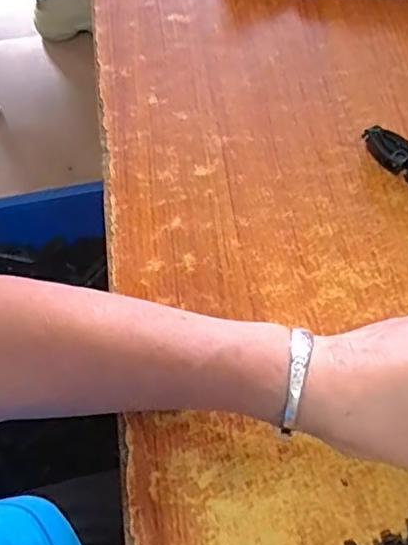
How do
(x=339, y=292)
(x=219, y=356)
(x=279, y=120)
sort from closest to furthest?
(x=219, y=356), (x=339, y=292), (x=279, y=120)

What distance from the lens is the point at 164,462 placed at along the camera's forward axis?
33.3 centimetres

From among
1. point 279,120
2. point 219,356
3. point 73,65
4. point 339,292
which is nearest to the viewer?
point 219,356

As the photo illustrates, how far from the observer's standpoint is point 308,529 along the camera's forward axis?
1.039ft

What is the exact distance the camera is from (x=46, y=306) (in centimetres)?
29.6

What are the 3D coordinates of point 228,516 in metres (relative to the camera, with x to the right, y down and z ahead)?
(0.013, 0.133, 0.320)

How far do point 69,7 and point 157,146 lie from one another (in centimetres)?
96.4

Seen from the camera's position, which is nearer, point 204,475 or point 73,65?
point 204,475

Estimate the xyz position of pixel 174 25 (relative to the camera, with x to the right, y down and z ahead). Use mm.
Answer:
(-25, -209, 487)

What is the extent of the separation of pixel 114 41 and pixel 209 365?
0.32 meters

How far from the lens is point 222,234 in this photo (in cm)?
39.7

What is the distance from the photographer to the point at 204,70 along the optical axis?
46.3 cm

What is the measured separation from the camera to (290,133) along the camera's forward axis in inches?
16.99

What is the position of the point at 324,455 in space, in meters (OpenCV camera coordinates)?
(0.069, 0.104, 0.333)

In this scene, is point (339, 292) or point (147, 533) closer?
point (147, 533)

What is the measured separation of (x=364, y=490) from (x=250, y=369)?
0.11 metres

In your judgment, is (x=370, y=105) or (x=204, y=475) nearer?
(x=204, y=475)

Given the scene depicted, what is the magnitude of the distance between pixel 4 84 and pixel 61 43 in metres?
0.15

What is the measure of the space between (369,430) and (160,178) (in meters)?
0.23

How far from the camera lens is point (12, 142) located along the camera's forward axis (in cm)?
120.5

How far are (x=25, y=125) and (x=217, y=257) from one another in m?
0.98

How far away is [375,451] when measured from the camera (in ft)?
0.94

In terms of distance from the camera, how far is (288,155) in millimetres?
423
